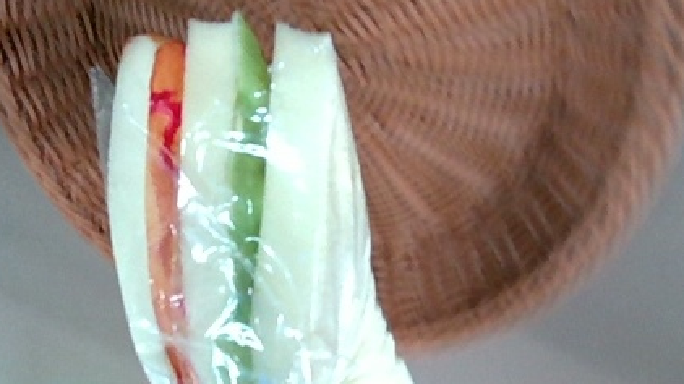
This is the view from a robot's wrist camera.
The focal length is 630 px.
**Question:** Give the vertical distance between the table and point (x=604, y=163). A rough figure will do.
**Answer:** Measured up from the table, point (x=604, y=163) is at 43 mm.

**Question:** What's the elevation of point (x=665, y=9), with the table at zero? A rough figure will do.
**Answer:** Relative to the table, the height of point (x=665, y=9) is 50 mm.

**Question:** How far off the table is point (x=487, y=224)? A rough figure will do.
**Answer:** Point (x=487, y=224) is 20 mm above the table.

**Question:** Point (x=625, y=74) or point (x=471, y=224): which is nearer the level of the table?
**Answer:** The one that's lower is point (x=471, y=224).

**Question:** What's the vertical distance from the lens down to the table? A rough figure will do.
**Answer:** The lens's height over the table is 283 mm.

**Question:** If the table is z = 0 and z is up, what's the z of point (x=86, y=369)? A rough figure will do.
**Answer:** Relative to the table, the height of point (x=86, y=369) is 0 mm.

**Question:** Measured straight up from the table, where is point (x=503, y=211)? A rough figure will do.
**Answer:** Point (x=503, y=211) is 19 mm above the table.

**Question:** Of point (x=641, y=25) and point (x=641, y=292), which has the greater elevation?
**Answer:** Of point (x=641, y=25) and point (x=641, y=292), point (x=641, y=25) is higher.

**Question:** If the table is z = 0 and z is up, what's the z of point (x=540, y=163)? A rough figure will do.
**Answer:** Relative to the table, the height of point (x=540, y=163) is 16 mm.

